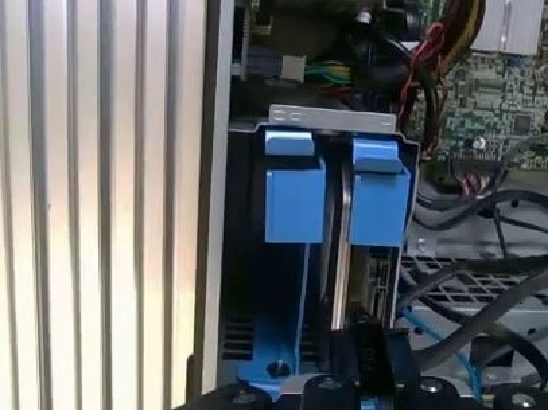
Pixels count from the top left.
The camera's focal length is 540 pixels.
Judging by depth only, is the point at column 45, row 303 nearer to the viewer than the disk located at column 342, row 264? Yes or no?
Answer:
No
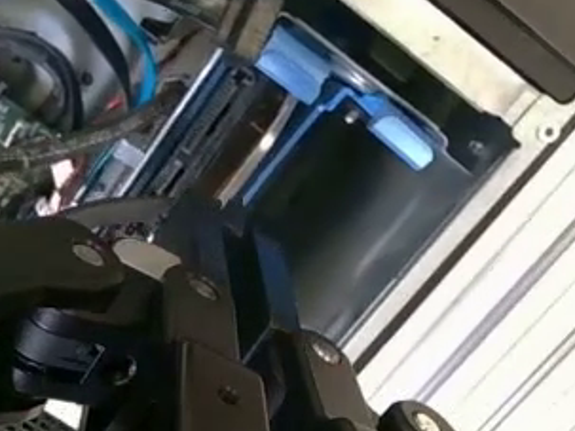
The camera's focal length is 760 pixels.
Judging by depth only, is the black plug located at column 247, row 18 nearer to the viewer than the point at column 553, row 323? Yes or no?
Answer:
Yes
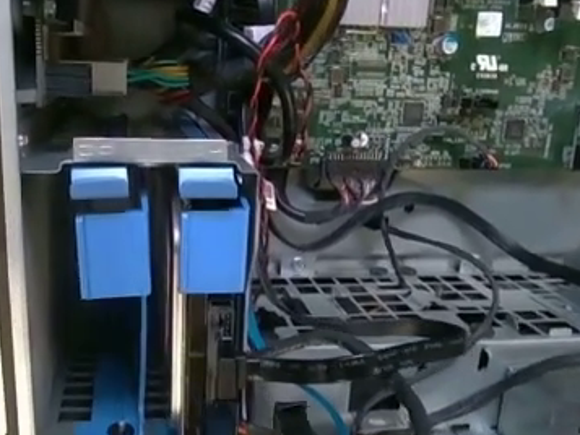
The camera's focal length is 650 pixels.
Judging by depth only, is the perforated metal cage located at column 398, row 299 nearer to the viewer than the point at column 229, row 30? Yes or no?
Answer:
No
